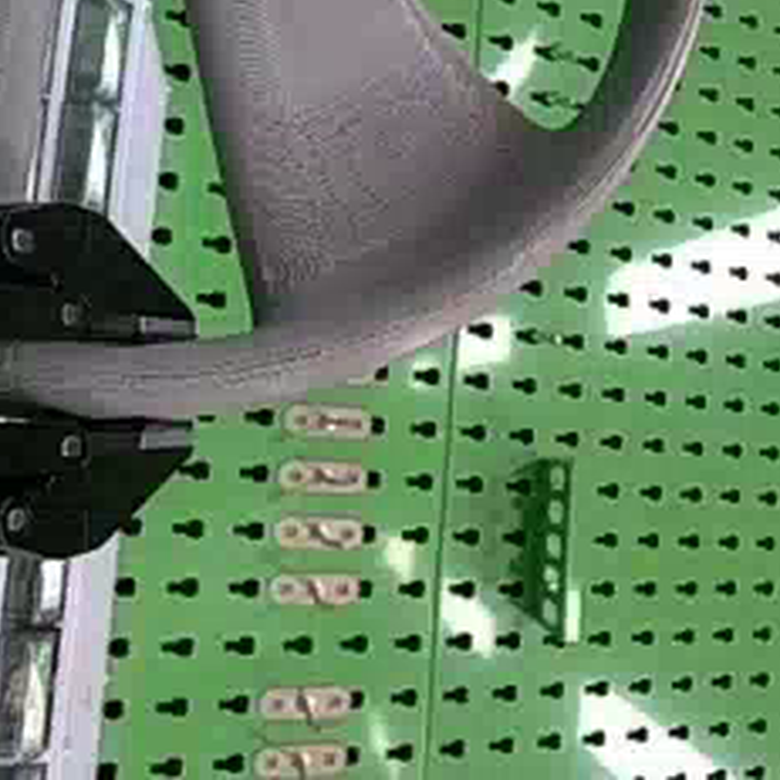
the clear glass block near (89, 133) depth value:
474 mm.
